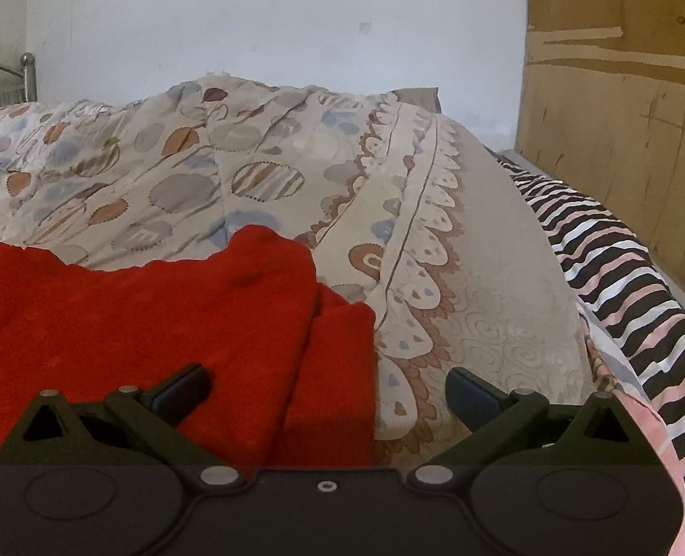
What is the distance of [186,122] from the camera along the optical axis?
47.0 centimetres

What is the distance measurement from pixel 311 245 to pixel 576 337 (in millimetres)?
210

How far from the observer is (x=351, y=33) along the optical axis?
1106 millimetres

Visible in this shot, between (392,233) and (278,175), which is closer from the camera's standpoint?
(392,233)

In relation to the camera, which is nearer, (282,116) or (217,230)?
(217,230)

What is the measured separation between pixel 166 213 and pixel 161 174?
0.092 meters

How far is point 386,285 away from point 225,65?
53.35 inches

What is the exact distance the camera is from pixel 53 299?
0.186 meters

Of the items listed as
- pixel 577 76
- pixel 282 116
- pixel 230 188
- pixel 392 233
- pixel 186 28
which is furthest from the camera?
pixel 186 28

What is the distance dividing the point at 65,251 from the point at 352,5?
4.176 feet

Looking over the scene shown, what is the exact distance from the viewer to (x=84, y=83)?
1.212 meters

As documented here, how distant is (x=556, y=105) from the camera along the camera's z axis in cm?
88.7

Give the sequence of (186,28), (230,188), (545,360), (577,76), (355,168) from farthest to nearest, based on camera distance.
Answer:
(186,28) > (577,76) > (355,168) > (230,188) > (545,360)

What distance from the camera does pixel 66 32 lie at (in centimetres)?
106.1

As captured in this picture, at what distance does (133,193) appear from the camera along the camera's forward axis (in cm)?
34.2

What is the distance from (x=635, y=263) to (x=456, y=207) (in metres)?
0.224

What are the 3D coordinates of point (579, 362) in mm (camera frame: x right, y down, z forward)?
(150, 52, 192)

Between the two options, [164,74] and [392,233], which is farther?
[164,74]

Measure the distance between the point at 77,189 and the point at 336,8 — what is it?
1145mm

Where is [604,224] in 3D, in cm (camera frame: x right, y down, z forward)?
(33.3, -6.8, 37.5)

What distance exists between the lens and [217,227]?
1.018 ft

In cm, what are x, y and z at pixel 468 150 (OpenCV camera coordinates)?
(18.0, -18.2, 47.8)

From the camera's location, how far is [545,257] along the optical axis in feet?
1.041
